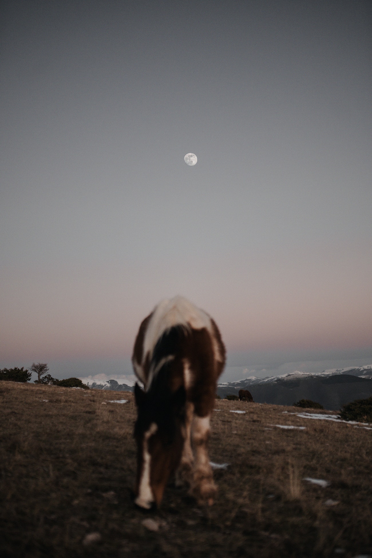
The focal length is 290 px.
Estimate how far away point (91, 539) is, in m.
2.688
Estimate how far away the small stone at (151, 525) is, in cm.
299.2
